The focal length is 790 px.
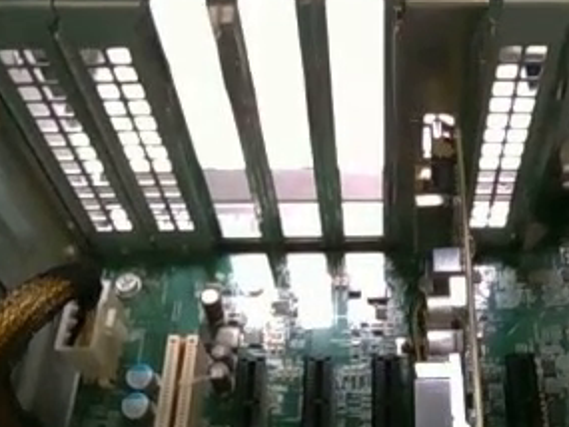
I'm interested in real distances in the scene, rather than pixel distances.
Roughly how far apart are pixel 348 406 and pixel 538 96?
0.354ft

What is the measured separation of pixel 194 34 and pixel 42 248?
0.299ft

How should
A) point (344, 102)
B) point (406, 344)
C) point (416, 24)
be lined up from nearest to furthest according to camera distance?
point (416, 24), point (344, 102), point (406, 344)

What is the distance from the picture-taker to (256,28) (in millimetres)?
192

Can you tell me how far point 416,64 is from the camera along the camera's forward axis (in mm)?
196

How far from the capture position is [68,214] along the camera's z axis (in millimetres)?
256

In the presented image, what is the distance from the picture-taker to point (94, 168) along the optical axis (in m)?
0.237

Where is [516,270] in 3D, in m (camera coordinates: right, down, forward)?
(0.078, 0.019, 0.258)

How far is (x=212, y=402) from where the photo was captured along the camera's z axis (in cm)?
24.2

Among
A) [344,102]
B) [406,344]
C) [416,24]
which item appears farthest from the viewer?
[406,344]

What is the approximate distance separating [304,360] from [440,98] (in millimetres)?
93

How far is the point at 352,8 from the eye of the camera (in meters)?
0.184

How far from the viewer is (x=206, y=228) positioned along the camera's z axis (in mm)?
261

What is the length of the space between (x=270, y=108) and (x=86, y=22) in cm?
5.1

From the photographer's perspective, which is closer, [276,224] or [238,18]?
[238,18]

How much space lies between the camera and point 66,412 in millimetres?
245

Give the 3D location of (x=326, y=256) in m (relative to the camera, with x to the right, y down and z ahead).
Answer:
(0.015, 0.015, 0.269)

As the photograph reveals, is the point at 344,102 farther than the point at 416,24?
Yes

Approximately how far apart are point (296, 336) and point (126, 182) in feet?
0.232

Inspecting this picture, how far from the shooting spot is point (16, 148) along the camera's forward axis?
0.230 meters

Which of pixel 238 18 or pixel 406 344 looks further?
pixel 406 344

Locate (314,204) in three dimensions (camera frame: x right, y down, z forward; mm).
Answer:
(10, -3, 251)

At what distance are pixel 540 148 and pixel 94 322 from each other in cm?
13.8
